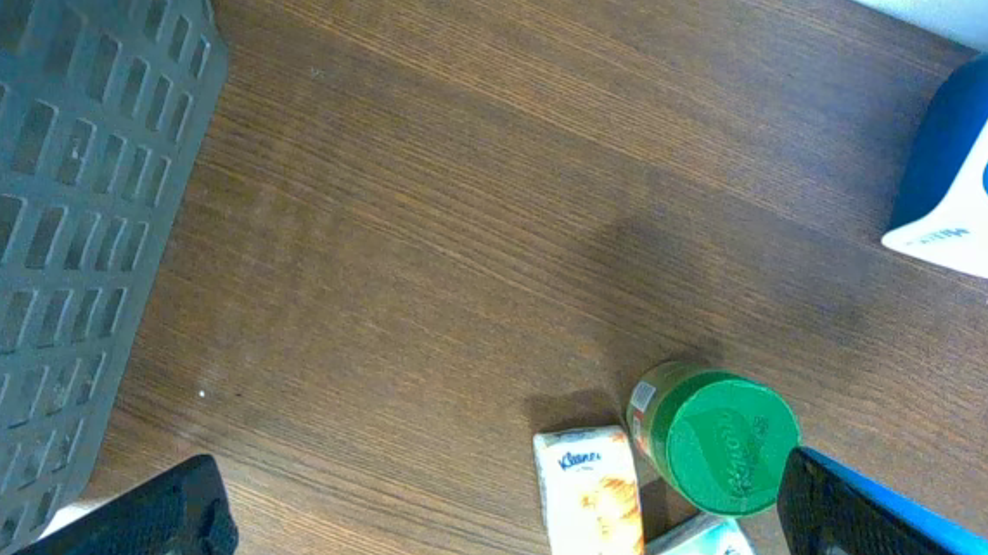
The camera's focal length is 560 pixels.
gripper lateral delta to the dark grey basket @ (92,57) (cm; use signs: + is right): -16.5
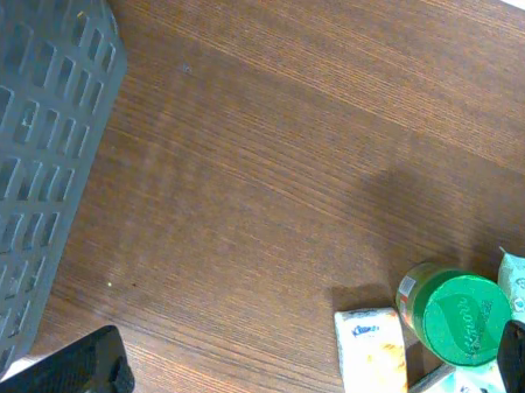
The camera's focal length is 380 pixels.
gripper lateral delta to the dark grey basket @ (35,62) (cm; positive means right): -16.9
